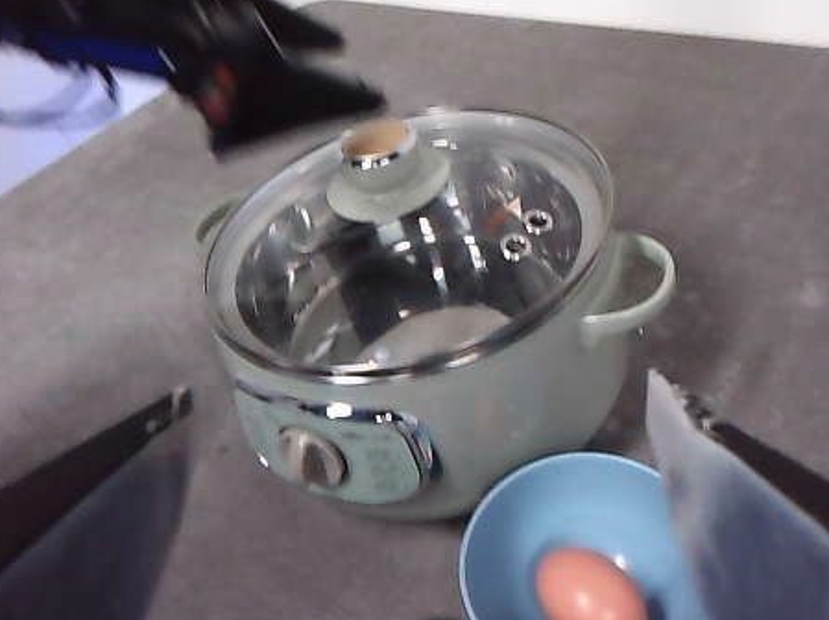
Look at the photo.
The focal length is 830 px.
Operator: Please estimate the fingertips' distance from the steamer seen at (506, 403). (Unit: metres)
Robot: 0.283 metres
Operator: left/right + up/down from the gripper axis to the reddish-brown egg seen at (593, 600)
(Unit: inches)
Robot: 3.0 inches right and 8.7 inches down
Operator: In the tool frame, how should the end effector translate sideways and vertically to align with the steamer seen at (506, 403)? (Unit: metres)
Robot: 0.038 metres right and 0.146 metres down
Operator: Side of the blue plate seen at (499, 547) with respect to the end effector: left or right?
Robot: right
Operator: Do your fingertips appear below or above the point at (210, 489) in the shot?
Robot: above
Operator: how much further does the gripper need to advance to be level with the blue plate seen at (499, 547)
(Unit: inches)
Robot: 8.7 inches
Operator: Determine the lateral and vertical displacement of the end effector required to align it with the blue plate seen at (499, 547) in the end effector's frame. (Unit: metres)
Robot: 0.035 metres right and 0.219 metres down
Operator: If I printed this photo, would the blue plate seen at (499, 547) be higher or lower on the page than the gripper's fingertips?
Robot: lower
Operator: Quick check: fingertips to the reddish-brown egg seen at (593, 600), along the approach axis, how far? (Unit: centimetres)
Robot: 18.9 centimetres
